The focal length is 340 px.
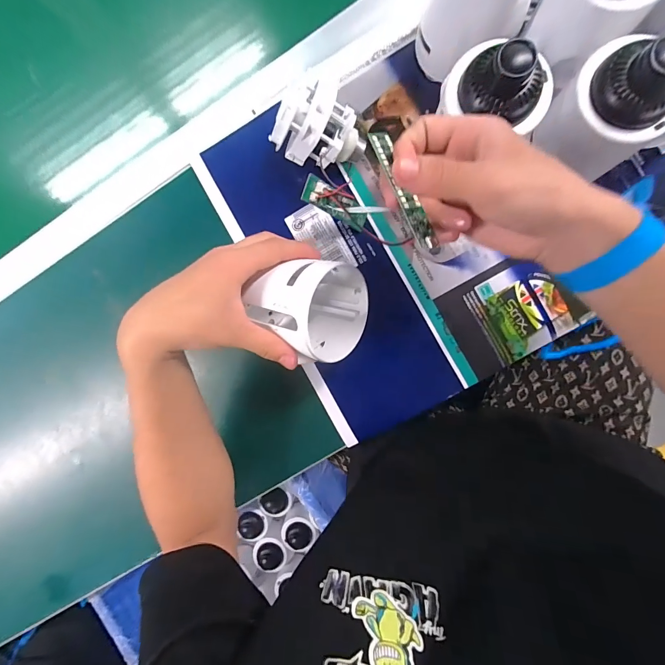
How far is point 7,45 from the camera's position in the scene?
0.539 m

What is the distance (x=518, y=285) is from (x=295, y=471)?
0.295 m

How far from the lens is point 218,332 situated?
23.9cm

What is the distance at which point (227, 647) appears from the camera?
217mm

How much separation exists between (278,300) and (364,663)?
23.6 centimetres

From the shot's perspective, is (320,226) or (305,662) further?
(320,226)

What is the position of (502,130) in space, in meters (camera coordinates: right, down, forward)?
(0.093, -0.110, 0.185)

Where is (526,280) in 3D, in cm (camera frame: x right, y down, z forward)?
(19.0, -5.1, 33.2)

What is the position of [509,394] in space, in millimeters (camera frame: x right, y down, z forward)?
(237, 83, 454)

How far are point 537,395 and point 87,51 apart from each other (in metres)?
0.952

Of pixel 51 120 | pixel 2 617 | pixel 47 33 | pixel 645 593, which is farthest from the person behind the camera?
pixel 51 120

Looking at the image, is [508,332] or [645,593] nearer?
[645,593]

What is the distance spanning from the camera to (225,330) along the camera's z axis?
0.790 feet

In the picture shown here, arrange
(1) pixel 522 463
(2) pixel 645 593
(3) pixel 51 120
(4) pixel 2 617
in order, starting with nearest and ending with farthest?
(2) pixel 645 593, (1) pixel 522 463, (4) pixel 2 617, (3) pixel 51 120

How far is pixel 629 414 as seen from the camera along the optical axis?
0.398 metres

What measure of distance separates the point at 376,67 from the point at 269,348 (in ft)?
1.000

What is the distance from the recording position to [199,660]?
0.210 m

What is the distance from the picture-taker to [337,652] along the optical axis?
0.209m

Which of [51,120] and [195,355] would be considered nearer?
[195,355]

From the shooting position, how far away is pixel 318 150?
315 millimetres

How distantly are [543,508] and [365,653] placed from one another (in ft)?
0.568

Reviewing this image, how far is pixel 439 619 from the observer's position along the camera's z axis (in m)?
0.238

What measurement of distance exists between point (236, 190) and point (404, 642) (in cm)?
40.8
